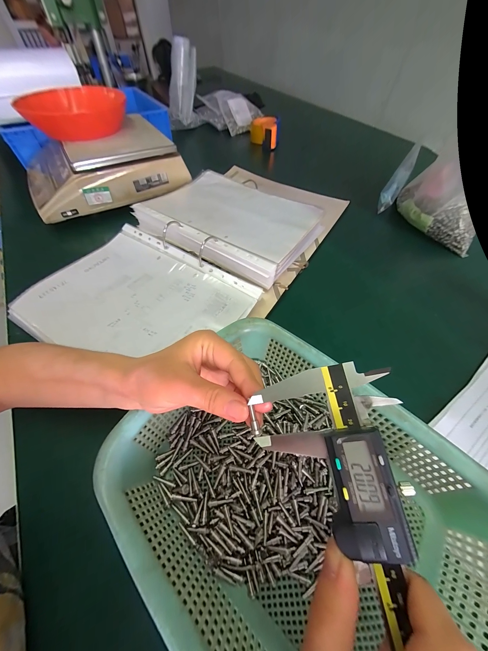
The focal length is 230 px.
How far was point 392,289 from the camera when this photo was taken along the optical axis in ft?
1.59

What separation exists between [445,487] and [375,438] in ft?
0.52

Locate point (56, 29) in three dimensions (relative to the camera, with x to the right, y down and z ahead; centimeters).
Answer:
(-52.1, -81.9, 62.8)

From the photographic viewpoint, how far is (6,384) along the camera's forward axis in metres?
0.22

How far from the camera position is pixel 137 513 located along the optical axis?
17.8cm

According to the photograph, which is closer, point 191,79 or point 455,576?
point 455,576

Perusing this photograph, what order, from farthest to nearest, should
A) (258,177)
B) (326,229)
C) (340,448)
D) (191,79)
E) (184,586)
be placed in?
(191,79)
(258,177)
(326,229)
(184,586)
(340,448)

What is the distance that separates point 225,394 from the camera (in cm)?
15.6

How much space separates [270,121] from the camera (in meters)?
0.71

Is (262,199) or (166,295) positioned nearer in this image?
(166,295)

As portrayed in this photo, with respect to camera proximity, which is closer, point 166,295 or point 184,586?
point 184,586

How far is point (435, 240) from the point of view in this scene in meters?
0.47

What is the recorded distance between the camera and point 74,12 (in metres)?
0.58

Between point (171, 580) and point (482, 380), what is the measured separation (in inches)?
15.91

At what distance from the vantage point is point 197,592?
0.17 metres

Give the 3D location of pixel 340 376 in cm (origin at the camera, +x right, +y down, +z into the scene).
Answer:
(5.8, 3.1, 13.7)

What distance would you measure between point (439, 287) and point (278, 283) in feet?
1.12

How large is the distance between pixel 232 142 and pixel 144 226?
1.913ft

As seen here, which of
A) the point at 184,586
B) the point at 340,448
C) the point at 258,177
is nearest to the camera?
the point at 340,448

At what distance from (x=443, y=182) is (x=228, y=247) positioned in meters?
0.43

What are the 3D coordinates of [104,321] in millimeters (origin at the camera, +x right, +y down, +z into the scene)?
(-199, -6, 323)

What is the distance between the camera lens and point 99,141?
0.46 metres

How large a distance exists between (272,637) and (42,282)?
0.48 meters
